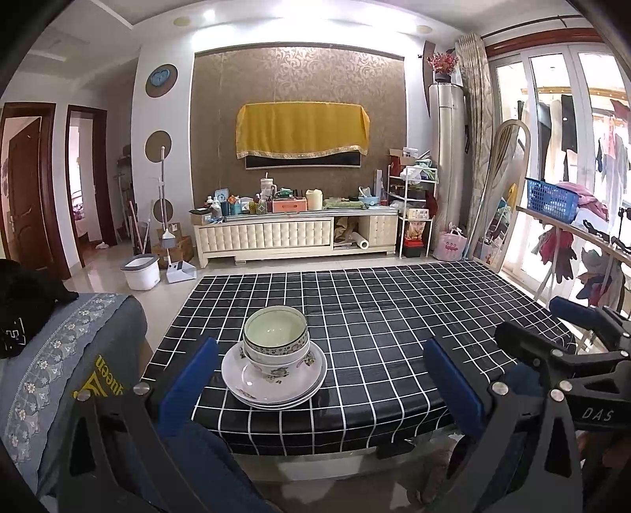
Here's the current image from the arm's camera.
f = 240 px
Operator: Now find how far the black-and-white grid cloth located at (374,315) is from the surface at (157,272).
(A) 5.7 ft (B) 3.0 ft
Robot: A
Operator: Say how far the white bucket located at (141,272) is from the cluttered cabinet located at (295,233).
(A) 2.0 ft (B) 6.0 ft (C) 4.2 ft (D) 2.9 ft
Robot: C
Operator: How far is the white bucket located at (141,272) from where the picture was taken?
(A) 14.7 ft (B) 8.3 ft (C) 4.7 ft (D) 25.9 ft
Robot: C
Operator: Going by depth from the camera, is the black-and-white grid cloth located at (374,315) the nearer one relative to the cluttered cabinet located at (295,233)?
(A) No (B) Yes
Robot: B
